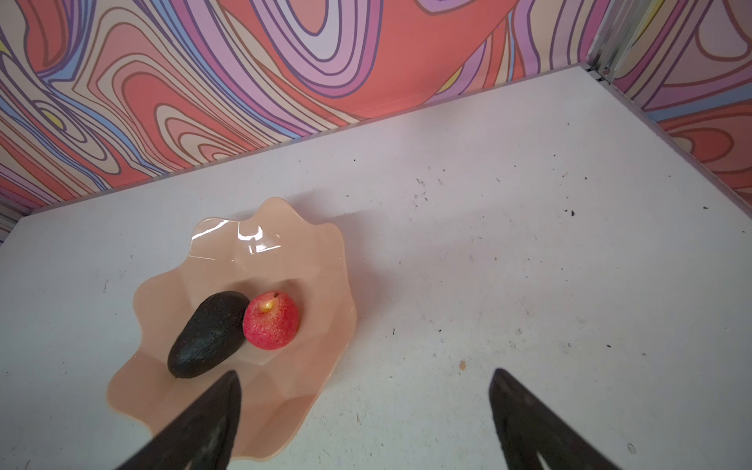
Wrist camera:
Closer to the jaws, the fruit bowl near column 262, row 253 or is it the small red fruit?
The small red fruit is the nearer one.

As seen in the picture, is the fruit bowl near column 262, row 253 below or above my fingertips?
The fruit bowl near column 262, row 253 appears above the fingertips in the picture.

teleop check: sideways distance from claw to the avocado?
Looks like 158 millimetres left.

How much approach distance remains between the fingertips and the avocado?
The avocado: 141 millimetres.

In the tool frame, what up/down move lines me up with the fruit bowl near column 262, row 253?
It's 94 millimetres down in the gripper's frame.

